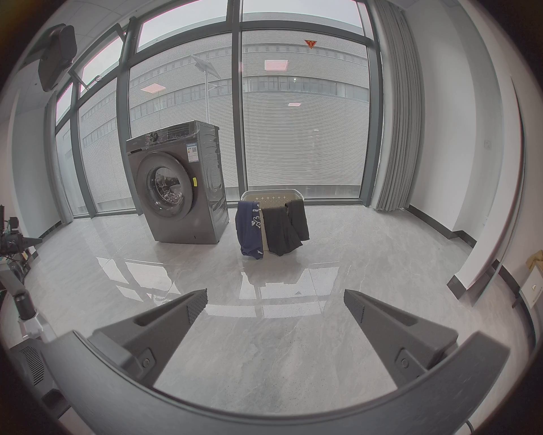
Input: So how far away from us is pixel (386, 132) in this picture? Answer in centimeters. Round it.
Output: 116 cm
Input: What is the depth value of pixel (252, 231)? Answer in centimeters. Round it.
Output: 82 cm
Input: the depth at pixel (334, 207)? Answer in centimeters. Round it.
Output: 164 cm
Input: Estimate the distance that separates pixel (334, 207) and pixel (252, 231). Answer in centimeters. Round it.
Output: 119 cm
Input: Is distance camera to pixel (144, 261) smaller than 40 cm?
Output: no
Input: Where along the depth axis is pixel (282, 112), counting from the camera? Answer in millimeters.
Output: 1313 mm
